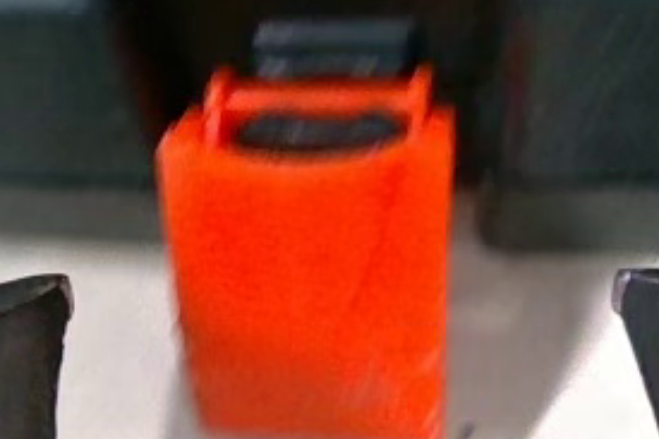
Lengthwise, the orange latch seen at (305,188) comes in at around 1.4 inches.
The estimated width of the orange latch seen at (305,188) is 1.0 inches.
